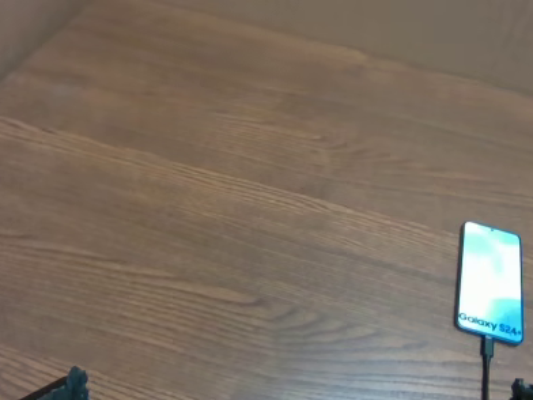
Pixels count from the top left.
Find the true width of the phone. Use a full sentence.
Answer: A grasp on the phone requires a jaw opening of about 7.8 cm.
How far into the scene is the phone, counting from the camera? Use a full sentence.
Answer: The phone lies at roughly 49.7 cm from the camera.
